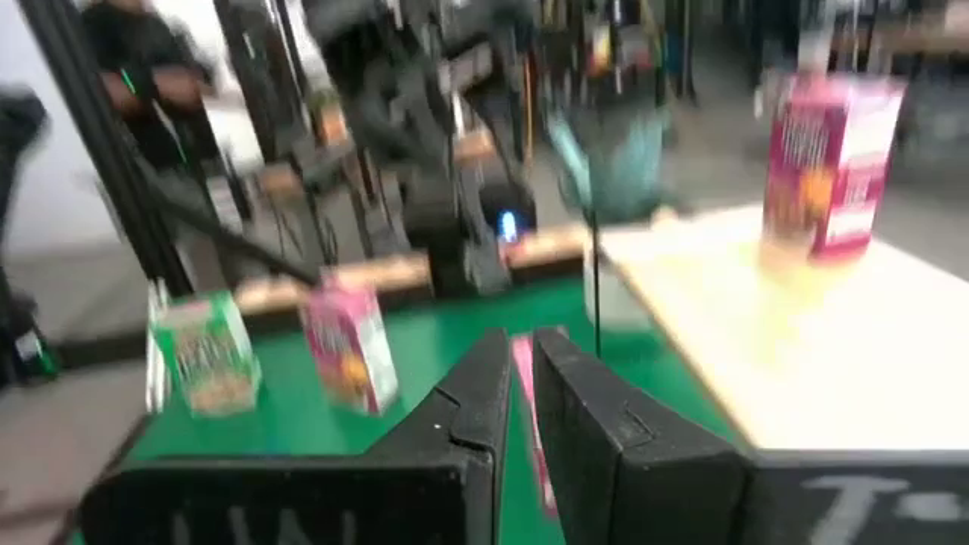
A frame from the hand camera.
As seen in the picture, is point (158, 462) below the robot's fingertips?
Yes.

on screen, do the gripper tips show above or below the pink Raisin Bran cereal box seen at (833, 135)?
Below.

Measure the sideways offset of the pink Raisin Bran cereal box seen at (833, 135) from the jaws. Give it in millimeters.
234 millimeters right.

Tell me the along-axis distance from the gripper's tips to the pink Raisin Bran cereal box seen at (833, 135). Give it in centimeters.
26.0 centimeters.

